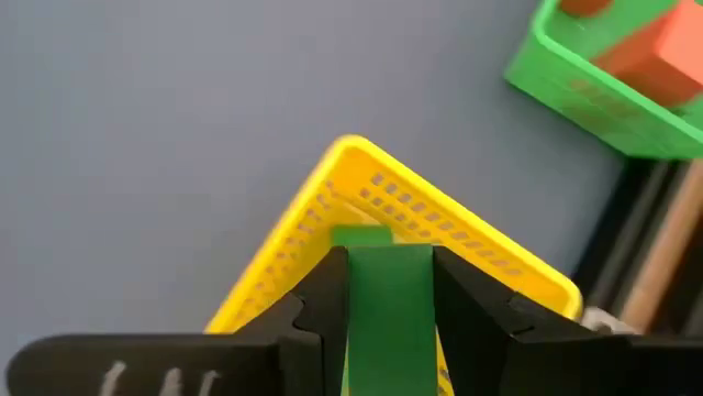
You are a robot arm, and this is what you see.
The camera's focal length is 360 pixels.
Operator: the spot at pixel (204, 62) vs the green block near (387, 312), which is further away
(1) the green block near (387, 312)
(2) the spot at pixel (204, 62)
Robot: 2
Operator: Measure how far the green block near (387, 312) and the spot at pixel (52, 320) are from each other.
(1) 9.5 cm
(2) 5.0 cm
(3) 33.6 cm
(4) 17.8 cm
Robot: 4
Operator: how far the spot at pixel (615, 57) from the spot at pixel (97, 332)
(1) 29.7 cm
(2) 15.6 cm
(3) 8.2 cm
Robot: 1
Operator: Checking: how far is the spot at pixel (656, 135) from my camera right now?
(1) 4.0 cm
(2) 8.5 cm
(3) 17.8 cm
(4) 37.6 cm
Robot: 3
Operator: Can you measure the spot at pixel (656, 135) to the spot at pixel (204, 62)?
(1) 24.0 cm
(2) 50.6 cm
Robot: 1
